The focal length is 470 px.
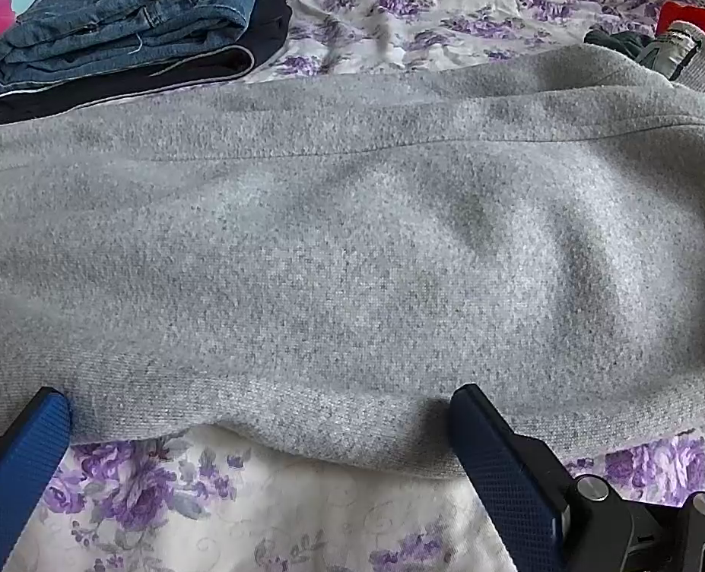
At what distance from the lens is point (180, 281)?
0.140 metres

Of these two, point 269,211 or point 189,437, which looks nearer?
point 189,437

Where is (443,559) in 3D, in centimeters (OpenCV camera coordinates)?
(2.7, 7.0, 10.5)

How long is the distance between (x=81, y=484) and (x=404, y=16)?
43.7 centimetres

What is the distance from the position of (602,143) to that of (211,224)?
0.173 meters

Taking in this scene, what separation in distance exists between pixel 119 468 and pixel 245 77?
10.74 inches

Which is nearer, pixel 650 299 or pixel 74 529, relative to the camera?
pixel 74 529

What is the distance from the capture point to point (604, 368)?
0.430ft

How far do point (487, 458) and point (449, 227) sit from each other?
8.2 centimetres

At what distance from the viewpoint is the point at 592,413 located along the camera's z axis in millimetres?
120

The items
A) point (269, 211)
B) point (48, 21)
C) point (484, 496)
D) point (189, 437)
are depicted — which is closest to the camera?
point (484, 496)

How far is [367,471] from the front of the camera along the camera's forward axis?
12.2 centimetres

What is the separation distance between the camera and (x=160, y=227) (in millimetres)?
151

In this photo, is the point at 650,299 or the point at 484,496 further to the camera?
the point at 650,299

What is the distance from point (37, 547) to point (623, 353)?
18.3cm

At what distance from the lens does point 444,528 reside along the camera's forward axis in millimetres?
111

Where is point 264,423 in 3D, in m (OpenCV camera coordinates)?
(-0.022, 0.036, 0.118)

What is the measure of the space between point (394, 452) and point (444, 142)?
130 mm

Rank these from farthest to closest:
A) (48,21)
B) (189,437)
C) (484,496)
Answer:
(48,21)
(189,437)
(484,496)

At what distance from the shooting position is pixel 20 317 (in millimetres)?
130

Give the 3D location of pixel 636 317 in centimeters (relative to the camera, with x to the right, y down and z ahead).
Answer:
(9.7, 1.2, 13.8)

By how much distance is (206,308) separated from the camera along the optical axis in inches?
5.38

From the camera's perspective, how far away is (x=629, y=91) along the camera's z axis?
0.181 m
